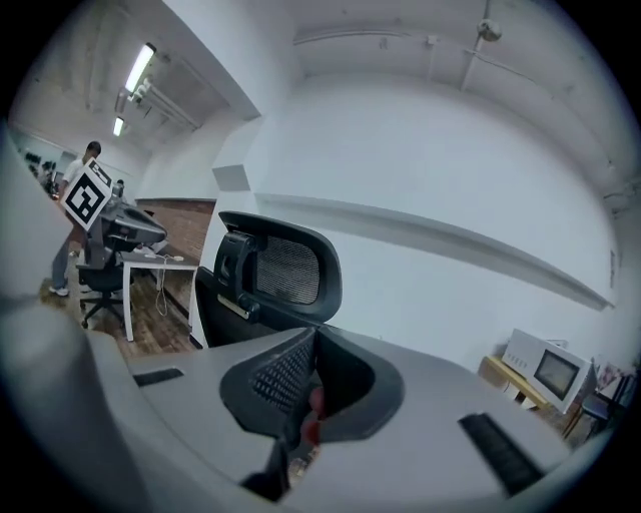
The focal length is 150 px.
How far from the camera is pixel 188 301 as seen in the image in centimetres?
137.9

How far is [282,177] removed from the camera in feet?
3.35

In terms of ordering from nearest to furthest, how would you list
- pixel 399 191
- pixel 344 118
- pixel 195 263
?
pixel 399 191
pixel 344 118
pixel 195 263

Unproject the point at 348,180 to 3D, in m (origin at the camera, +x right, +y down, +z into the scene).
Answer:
(0.166, -0.466, 0.892)

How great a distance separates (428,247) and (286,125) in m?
1.49

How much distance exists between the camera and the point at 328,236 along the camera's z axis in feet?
3.50

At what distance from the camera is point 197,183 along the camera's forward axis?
1.43 metres

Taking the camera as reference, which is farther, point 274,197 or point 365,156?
point 274,197

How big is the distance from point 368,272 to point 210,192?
5.594ft

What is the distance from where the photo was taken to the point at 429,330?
814 millimetres

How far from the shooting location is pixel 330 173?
3.044ft

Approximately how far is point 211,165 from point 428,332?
2587 millimetres

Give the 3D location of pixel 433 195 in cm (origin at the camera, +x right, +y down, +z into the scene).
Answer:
(66.1, -34.9, 74.6)

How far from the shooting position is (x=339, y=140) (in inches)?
36.65

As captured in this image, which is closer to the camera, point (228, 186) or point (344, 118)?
point (344, 118)

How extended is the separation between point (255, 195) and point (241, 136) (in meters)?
0.53

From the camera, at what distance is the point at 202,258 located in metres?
1.15
